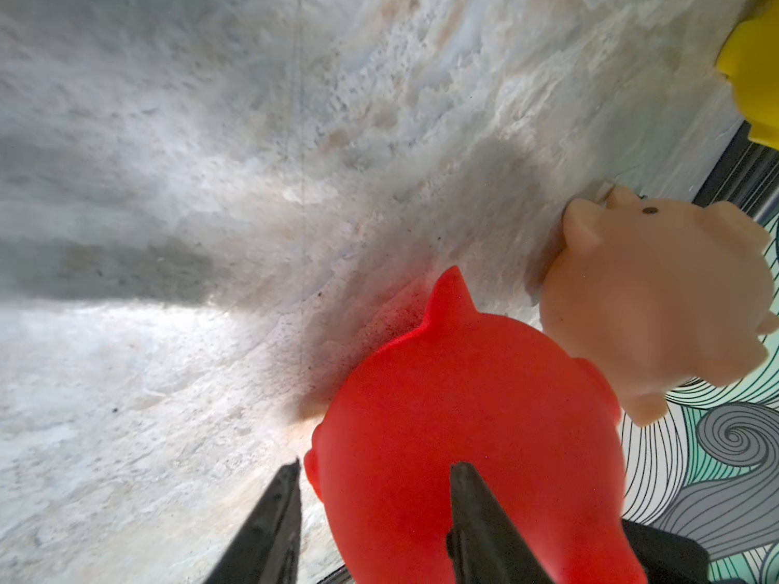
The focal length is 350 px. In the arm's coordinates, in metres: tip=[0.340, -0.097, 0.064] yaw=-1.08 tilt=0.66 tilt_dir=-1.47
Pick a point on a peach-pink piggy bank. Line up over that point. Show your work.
Peach-pink piggy bank: pixel (654, 295)
Spot straight below the gripper: (288, 342)
Offset right in the image ≈ 0.171 m
Offset up in the image ≈ -0.022 m (as if seen from straight overhead; perspective puts the point's pixel above the landing spot)
Image right, in the arm's axes = (cos(yaw), sin(yaw)) = (cos(-1.08), sin(-1.08)) = (0.471, -0.882)
Image up, in the arm's axes = (-sin(yaw), cos(yaw)) = (0.882, 0.471)
Move = offset right × image right + offset up × image up = 0.171 × (0.471, -0.882) + (-0.022) × (0.882, 0.471) = (0.061, -0.161) m
Target = tip + move = (0.340, -0.097) + (0.061, -0.161) = (0.401, -0.258) m
Distance to move = √(0.061² + (-0.161)²) = 0.172 m
Already lined up (within 0.02 m)? 0.172 ≥ 0.02, so no
